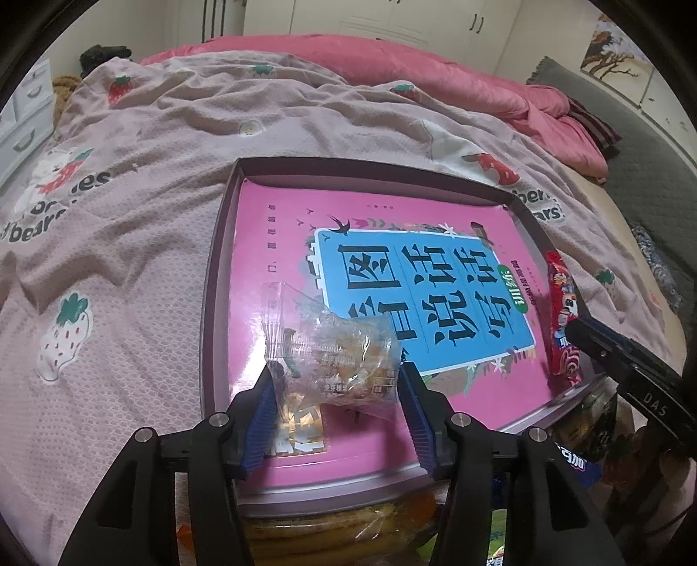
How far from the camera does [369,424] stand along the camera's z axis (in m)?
0.13

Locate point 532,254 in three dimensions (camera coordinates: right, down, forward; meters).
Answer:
(0.205, -0.048, 0.237)

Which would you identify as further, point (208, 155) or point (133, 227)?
point (208, 155)

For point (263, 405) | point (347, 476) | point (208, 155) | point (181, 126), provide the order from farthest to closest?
point (181, 126) → point (208, 155) → point (347, 476) → point (263, 405)

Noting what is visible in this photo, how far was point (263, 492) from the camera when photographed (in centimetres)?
9.9

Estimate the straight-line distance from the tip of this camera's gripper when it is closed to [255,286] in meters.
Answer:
0.07

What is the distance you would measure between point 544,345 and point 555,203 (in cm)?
24.0

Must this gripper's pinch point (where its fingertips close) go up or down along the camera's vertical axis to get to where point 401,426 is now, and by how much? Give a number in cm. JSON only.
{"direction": "down", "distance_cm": 3.4}

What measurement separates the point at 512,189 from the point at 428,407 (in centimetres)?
34.3

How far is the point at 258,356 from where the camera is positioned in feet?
0.44

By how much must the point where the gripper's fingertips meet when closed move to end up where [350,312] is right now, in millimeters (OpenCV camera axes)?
(4, -26, 31)

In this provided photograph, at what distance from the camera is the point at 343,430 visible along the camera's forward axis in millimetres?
124

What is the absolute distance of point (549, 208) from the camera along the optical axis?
0.903 feet

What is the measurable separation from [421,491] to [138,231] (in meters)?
0.23

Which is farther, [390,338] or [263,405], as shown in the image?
[390,338]

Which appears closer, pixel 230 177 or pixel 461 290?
pixel 230 177

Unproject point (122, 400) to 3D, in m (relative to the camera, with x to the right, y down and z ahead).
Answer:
(-0.116, 0.054, 0.099)

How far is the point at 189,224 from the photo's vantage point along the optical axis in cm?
16.8

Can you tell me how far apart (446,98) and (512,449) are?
0.73 metres

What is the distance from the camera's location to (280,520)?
0.07m

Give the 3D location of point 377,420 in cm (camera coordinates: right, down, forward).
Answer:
(1.8, 6.4, 13.0)

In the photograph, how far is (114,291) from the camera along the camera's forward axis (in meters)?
0.14

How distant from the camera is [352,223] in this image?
203 mm

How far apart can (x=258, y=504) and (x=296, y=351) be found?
6.9 cm

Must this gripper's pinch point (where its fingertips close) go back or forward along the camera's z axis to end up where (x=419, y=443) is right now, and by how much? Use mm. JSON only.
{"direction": "back", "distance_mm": 55}

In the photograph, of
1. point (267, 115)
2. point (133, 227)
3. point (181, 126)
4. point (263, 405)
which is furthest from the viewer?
point (267, 115)

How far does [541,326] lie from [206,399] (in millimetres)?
251
